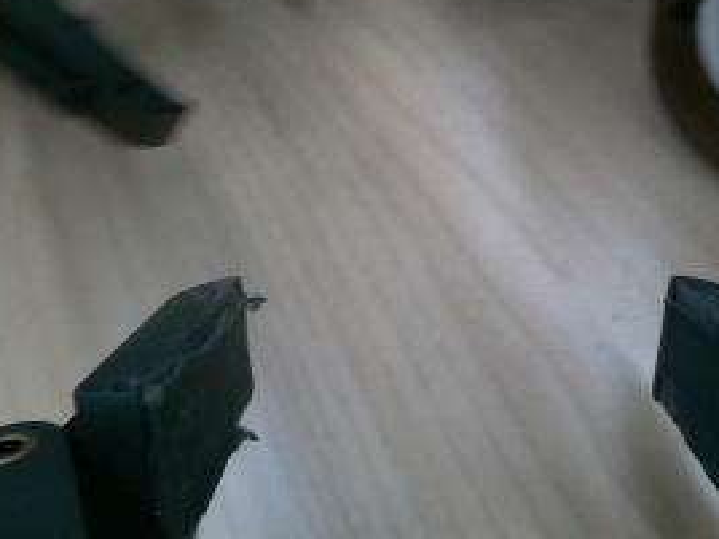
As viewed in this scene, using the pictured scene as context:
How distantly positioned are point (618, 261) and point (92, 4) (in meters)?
0.23

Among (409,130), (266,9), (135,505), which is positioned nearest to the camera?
(135,505)

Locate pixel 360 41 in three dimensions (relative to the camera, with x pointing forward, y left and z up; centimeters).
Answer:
(18.5, -0.1, 7.2)

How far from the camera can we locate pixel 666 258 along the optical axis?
0.422 feet

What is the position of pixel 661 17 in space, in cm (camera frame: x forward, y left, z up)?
(14.5, -7.8, 6.5)

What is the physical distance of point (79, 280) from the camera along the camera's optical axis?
190mm

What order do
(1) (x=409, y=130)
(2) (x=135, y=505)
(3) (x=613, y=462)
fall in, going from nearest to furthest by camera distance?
(2) (x=135, y=505) < (3) (x=613, y=462) < (1) (x=409, y=130)

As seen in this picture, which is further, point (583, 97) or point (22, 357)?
point (22, 357)

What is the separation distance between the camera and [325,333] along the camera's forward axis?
0.15 metres

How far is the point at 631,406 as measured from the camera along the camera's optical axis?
4.73 inches

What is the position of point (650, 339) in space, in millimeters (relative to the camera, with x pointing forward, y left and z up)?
(124, -64, -15)

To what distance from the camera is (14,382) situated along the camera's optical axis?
18.4cm

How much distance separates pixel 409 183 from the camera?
16.0 cm

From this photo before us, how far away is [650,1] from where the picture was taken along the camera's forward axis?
0.15 metres

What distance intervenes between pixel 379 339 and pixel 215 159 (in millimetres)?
83

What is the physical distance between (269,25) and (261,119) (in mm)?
39

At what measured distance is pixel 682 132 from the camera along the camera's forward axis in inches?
5.44

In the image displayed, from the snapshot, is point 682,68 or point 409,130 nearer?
point 682,68

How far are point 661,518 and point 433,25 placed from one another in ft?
0.48

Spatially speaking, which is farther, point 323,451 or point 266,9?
point 266,9

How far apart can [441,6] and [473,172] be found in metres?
0.06

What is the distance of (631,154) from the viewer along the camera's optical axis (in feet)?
0.46
